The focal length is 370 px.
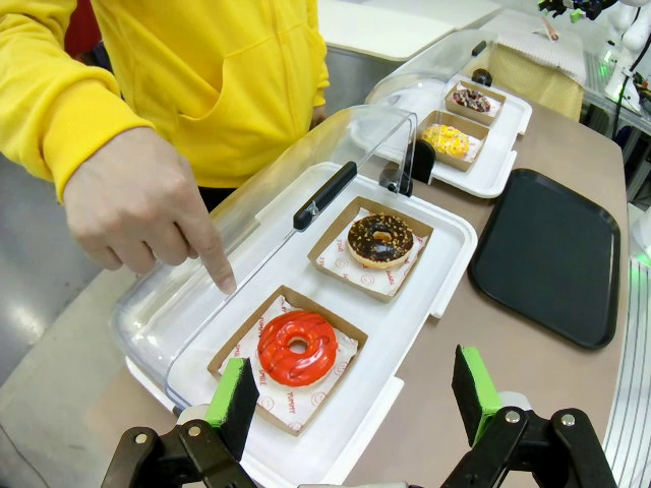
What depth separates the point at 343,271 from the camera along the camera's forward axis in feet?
1.666

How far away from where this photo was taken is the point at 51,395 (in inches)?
46.68

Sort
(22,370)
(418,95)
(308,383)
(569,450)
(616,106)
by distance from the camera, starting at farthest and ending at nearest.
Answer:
(22,370)
(616,106)
(418,95)
(308,383)
(569,450)

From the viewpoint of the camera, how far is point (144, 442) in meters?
0.084

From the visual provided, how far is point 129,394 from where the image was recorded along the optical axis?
39.9cm

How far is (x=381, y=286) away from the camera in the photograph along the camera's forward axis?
0.491 metres

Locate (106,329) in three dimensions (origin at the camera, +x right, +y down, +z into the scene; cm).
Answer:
(-97.1, 35.6, 140.8)

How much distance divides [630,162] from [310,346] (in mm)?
1657

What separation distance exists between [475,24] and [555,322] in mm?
1497

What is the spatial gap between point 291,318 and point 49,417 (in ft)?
4.816

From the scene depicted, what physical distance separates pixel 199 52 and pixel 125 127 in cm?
28.2

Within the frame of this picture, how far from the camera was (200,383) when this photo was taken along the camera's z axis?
15.95 inches

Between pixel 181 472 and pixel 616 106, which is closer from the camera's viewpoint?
pixel 181 472

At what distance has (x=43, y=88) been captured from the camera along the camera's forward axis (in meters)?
0.209

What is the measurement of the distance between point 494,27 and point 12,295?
8.971 ft

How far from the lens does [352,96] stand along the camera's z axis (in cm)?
127.0

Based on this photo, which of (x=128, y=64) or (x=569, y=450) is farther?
(x=128, y=64)

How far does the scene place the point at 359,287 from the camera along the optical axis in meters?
0.478

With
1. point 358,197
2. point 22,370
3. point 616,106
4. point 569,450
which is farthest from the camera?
point 22,370

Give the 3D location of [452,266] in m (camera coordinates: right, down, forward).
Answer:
(0.179, 0.024, 0.502)

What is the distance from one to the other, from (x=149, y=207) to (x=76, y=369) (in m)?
1.537

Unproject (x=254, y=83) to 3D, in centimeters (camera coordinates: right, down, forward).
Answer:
(-10.5, -24.7, 50.5)

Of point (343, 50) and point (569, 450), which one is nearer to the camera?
point (569, 450)
